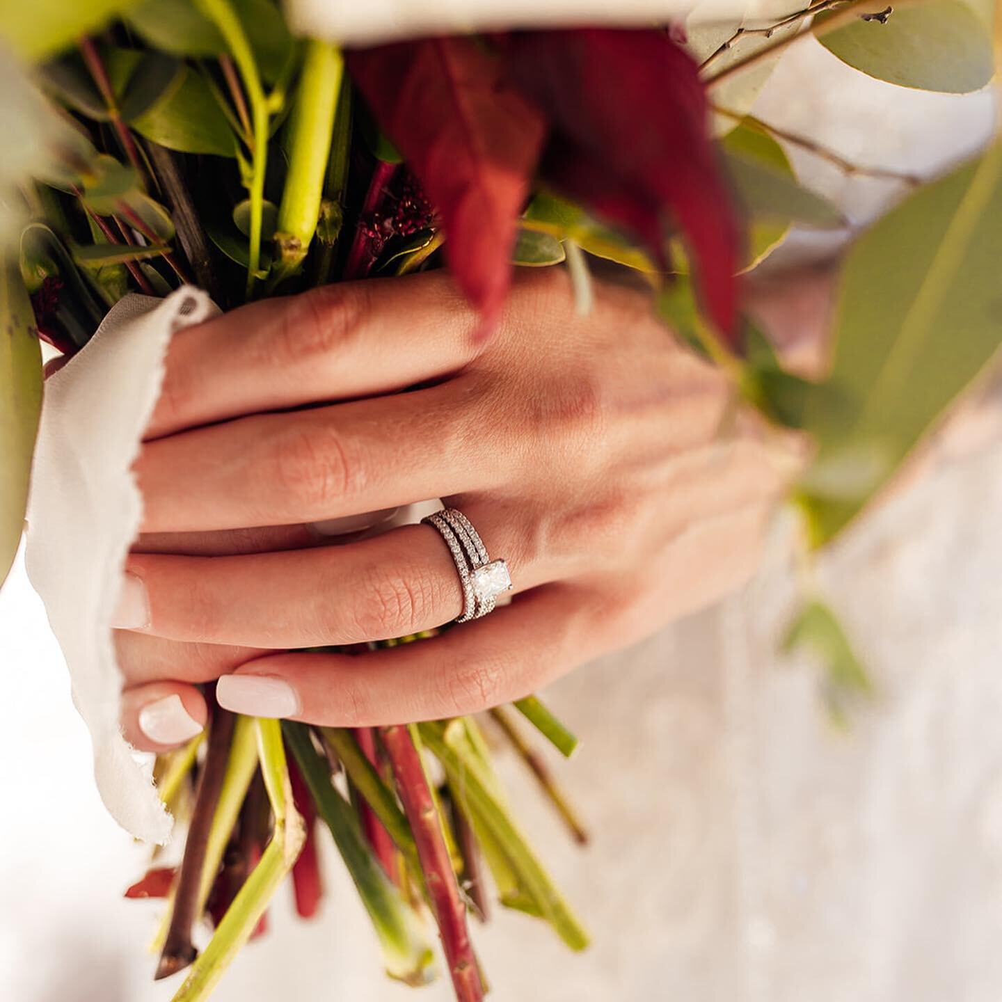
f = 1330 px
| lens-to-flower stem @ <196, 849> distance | 10.3 inches |
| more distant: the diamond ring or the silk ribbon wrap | the diamond ring |
